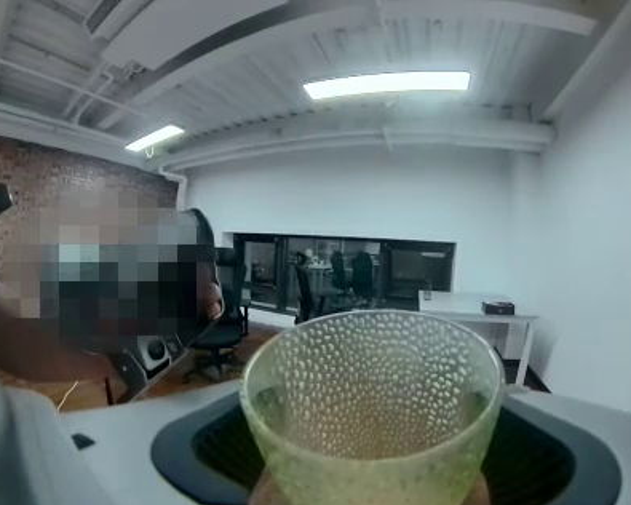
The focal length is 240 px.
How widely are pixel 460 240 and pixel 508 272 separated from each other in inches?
27.02

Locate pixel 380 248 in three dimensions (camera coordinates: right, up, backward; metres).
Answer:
(0.847, 0.056, -3.083)

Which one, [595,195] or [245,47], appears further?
[245,47]

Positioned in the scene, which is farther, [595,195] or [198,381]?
[198,381]

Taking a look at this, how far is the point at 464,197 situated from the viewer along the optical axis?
2.432 metres

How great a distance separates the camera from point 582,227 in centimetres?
106.8

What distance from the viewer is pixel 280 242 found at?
3854 millimetres

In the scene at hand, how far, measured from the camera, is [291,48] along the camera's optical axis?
1.846 m

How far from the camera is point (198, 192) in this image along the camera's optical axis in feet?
14.403

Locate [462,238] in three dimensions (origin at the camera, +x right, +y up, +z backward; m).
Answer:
(1.676, 0.170, -2.454)

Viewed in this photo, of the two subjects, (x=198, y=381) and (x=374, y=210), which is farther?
(x=374, y=210)

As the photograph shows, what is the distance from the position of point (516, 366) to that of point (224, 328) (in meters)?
2.859

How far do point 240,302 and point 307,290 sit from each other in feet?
2.248

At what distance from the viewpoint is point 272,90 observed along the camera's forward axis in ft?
8.423

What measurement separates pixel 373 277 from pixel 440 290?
0.911 m

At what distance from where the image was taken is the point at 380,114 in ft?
7.409

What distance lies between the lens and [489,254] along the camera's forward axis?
2296 millimetres
